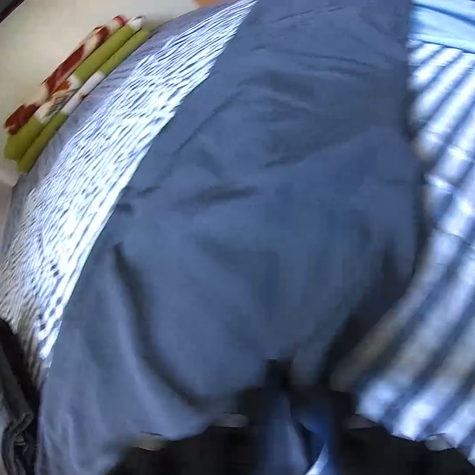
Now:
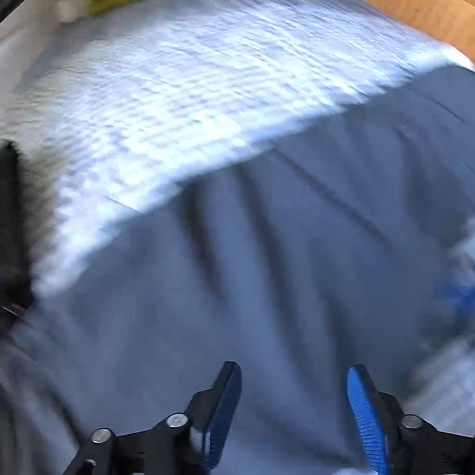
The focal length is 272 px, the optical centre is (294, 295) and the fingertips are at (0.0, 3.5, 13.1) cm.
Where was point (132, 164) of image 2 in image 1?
[64, 282]
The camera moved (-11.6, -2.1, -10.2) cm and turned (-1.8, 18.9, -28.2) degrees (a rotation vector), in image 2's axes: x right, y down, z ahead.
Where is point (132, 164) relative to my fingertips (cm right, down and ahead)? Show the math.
Same point in image 1: (64, 282)
Lens distortion: too large to triangulate
Depth by eye ≈ 20.2 cm
Right of the camera ≈ -15.3 cm
Down from the camera ≈ -12.4 cm
Offset = (right, down, depth) - fingertips = (-15.3, -12.4, 20.2) - (0.0, 3.5, 13.1) = (-15.3, -15.9, 7.1) cm
Between the fingers? no
